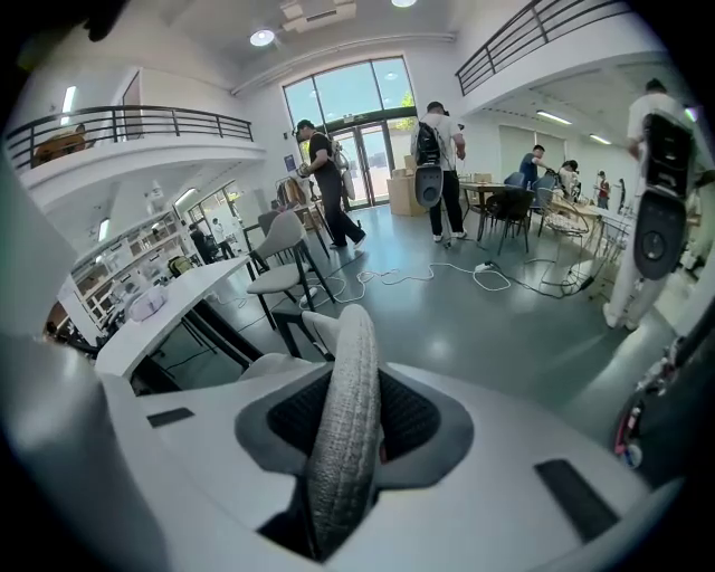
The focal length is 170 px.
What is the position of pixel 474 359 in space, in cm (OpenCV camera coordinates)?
(62.4, 42.7, 74.7)

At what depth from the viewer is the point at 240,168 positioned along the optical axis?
14.063 ft

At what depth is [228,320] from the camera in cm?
157.9

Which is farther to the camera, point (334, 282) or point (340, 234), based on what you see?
point (340, 234)

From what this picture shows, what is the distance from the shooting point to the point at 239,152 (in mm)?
3216

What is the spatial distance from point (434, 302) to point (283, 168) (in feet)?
18.386

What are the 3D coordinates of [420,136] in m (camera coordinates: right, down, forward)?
(0.602, -1.384, 1.268)

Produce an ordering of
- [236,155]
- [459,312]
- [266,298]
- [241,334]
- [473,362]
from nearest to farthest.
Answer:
[473,362]
[459,312]
[241,334]
[266,298]
[236,155]

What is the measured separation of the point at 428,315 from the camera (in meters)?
1.086

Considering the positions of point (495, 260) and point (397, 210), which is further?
point (397, 210)

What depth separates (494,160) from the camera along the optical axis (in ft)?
11.374

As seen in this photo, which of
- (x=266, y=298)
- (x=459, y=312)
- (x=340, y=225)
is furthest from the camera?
(x=340, y=225)

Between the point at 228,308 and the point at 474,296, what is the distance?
2611 millimetres

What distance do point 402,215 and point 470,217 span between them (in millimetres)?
1445

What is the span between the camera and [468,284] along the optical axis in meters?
1.240

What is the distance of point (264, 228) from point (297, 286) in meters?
0.918

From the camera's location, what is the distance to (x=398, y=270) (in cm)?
164.3

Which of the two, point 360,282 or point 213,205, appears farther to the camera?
point 213,205

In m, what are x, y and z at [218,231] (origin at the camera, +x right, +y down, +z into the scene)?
(-5.255, -1.815, 5.091)

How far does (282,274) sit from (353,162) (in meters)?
4.850

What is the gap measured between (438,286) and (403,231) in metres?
1.521

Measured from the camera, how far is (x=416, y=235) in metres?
2.368

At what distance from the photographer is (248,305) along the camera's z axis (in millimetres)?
1741
